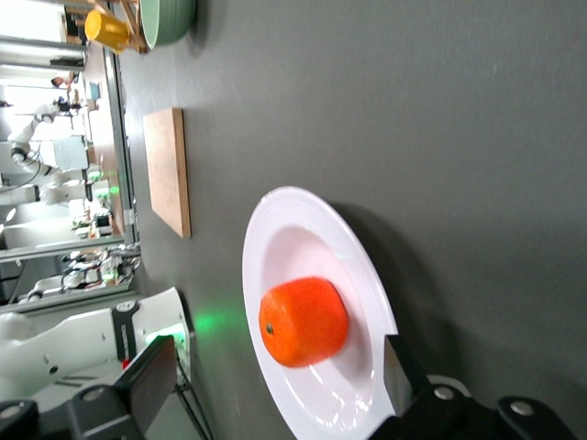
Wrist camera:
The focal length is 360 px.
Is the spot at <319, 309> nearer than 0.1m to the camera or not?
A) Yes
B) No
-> B
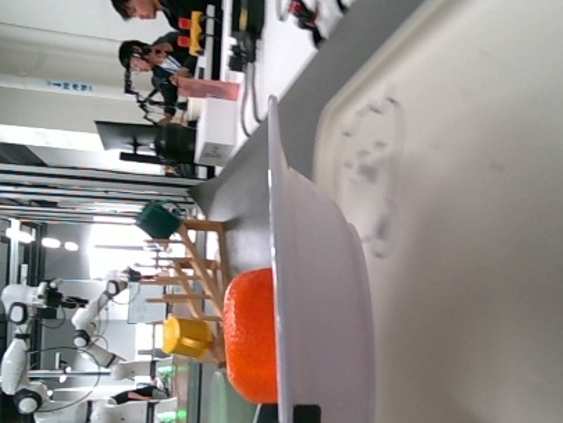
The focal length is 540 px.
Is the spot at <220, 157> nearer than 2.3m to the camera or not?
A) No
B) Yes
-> B
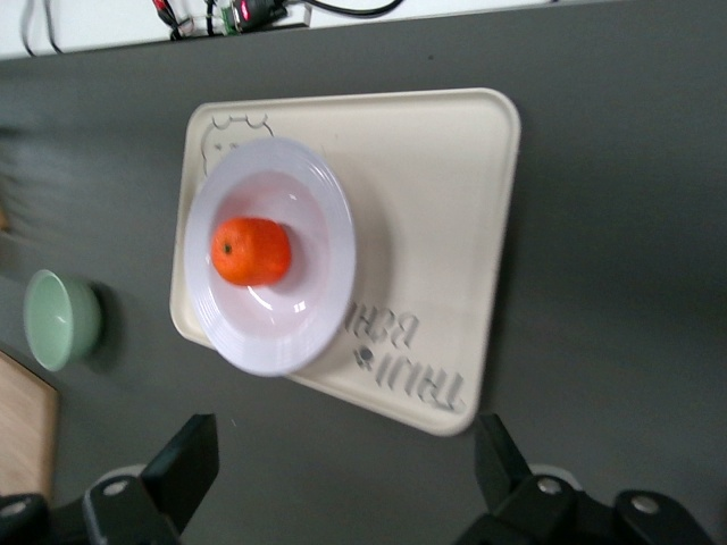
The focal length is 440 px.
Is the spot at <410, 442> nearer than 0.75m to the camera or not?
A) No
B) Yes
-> B
